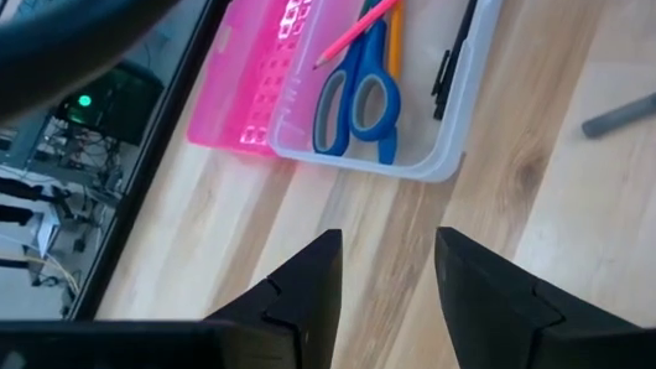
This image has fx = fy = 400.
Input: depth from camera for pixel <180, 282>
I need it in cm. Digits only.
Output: 37.2
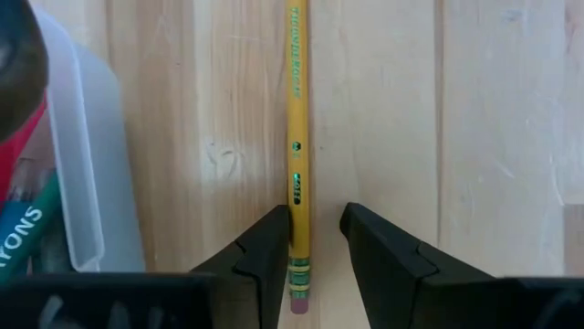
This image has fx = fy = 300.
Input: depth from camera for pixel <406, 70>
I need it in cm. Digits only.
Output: 9.1
